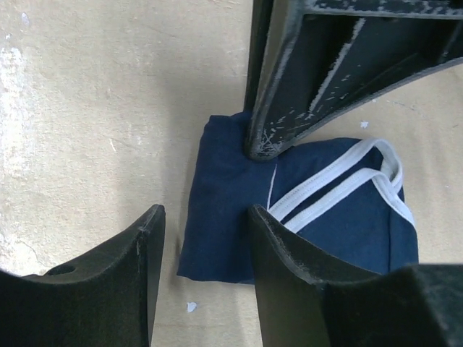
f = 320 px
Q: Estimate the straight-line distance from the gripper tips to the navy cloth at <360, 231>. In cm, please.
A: The fingertips are 10.4 centimetres from the navy cloth at <360, 231>.
